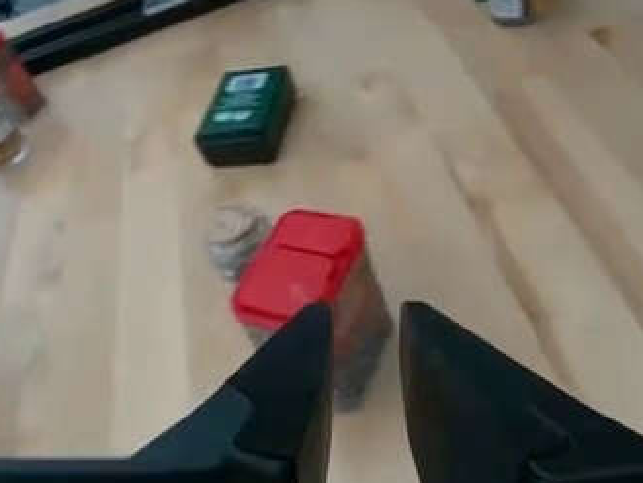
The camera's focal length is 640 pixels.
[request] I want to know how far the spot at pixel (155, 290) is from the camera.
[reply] 415 mm
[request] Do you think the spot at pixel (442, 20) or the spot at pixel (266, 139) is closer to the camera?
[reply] The spot at pixel (266, 139)
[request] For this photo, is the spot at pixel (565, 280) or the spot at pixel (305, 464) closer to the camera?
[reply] The spot at pixel (305, 464)
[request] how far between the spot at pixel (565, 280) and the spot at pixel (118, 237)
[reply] 304 mm
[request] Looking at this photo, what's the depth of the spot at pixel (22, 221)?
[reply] 504 mm
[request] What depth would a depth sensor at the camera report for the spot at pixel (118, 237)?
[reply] 459 mm
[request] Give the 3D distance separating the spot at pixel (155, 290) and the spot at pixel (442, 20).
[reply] 329 mm
